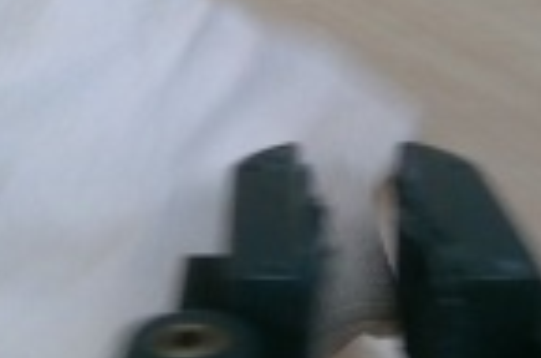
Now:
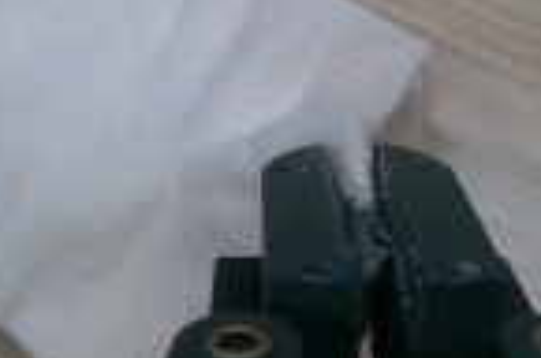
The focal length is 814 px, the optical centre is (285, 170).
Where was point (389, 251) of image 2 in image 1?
on the gripper
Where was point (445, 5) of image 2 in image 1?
out of view
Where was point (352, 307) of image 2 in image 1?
on the gripper
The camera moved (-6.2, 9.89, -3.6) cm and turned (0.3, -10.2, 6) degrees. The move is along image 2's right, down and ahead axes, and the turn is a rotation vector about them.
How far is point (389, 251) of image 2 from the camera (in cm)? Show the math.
In image 1: it moves with the camera, so can't triangulate
Estimated depth ≈ 8.7 cm
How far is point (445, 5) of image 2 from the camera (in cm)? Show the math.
In image 1: out of view, so can't triangulate
Estimated depth ≈ 17.4 cm
